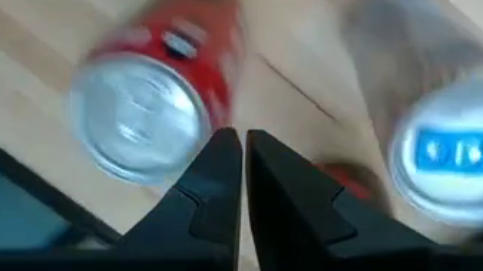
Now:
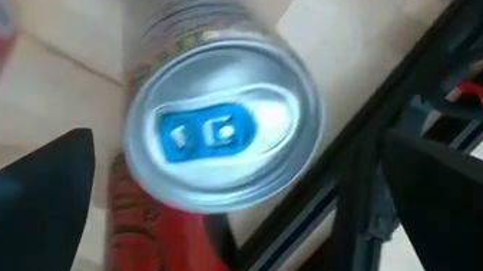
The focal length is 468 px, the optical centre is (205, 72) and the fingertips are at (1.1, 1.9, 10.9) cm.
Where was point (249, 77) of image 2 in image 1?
out of view
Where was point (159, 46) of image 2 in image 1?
[428, 77]
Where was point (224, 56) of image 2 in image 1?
out of view
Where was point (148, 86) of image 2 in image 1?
[418, 106]
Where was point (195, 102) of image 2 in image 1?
[451, 127]
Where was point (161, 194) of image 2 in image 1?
[403, 195]
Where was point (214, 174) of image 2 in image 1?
[454, 188]
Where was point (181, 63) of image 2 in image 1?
[449, 93]
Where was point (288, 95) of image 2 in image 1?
out of view
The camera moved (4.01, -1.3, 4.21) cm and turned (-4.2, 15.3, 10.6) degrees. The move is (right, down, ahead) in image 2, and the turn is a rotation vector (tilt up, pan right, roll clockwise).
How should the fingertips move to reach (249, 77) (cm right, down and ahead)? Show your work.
In image 1: out of view, so can't triangulate
Depth ≈ 11.9 cm
Right of the camera = (x − centre x) × depth ÷ focal length = (249 − 205) × 11.9 ÷ 468 = 1.1 cm
Down from the camera = (y − centre y) × depth ÷ focal length = (77 − 72) × 11.9 ÷ 468 = 0.1 cm
Offset = (right, down, depth) − fingertips = (1.1, 0.1, 11.9) − (1.1, 1.9, 10.9) = (0.0, -1.8, 1.0) cm
Between the fingers? no
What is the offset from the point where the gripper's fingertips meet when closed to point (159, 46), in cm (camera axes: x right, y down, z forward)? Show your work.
In image 1: (428, 77)
Lens distortion: small
Without the rotation = (428, 77) rotated by (4.2, -15.3, -10.6) degrees = (285, 17)
Shift in x = 285 − 159 = 126 px
Pixels from centre = 285 − 205 = 80 px
Depth = (focal length × move right − pixels from centre × move ahead) ÷ shift = (468 × 4.01 − 80 × 4.21) ÷ 126 = (1876.68 − 336.8) ÷ 126 = 1539.88 ÷ 126 = 12.2 cm
Right of the camera = (x − centre x) × depth ÷ focal length = (159 − 205) × 12.2 ÷ 468 = -1.2 cm
Down from the camera = (y − centre y) × depth ÷ focal length = (46 − 72) × 12.2 ÷ 468 = -0.7 cm
Offset = (right, down, depth) − fingertips = (-1.2, -0.7, 12.2) − (1.1, 1.9, 10.9) = (-2.3, -2.6, 1.3) cm
Between the fingers? no
